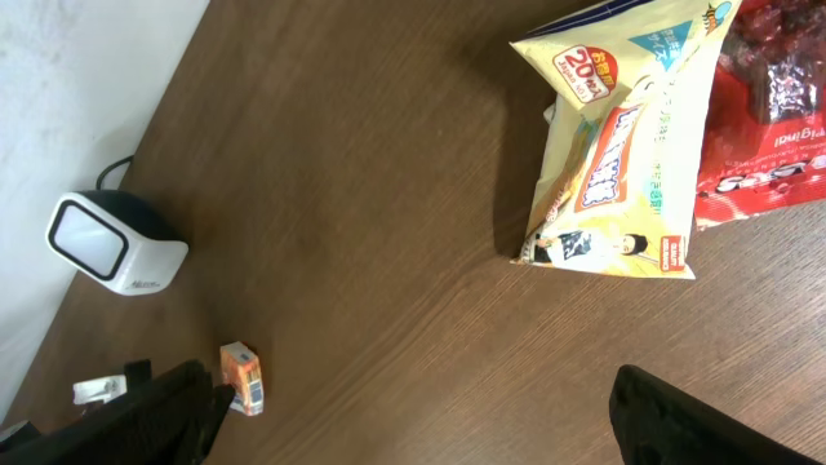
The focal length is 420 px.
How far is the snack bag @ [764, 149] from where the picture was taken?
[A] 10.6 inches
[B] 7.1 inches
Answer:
A
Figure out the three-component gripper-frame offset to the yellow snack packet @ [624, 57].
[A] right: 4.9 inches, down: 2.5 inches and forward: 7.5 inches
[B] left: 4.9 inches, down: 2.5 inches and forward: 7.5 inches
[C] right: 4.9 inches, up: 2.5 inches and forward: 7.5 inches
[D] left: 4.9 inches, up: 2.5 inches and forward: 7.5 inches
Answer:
C
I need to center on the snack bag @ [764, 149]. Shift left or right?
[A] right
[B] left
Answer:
A
